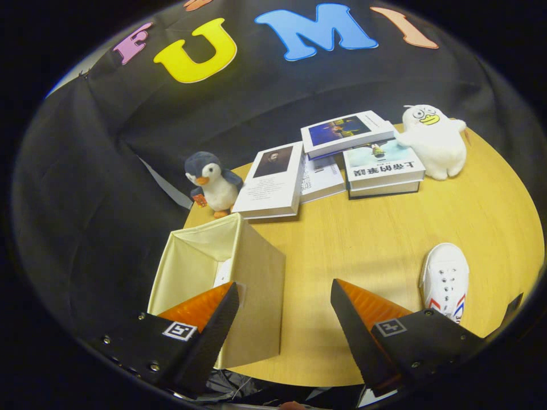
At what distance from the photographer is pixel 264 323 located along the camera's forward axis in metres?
0.240

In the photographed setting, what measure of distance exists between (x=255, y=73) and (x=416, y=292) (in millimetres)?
837

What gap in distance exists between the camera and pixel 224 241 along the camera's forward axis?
0.342m

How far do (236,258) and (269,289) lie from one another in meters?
0.110

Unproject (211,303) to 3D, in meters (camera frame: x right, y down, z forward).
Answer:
(-0.043, 0.075, 0.104)

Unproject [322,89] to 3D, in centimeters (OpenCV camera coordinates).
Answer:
(16.9, -48.2, 53.4)

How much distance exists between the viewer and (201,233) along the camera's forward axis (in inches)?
12.95

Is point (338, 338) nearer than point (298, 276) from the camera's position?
Yes

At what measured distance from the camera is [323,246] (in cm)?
37.1

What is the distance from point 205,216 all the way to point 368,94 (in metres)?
0.797

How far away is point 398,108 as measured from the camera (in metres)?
0.508

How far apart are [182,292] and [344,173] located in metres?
0.499

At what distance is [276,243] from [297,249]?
5.9cm

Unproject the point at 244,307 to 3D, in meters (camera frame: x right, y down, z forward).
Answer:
(-0.040, 0.156, 0.212)

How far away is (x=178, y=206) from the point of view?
40.73 inches

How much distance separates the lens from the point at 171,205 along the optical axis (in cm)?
99.3

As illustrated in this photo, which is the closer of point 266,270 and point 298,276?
point 266,270

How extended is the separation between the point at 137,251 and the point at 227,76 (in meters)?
1.014

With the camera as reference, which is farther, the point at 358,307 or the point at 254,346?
the point at 254,346

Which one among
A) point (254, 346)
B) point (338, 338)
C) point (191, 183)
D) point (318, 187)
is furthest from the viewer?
point (191, 183)

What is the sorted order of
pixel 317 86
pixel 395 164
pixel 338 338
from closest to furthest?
pixel 338 338 → pixel 395 164 → pixel 317 86

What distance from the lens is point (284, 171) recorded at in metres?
0.489

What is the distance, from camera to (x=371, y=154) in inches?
14.94
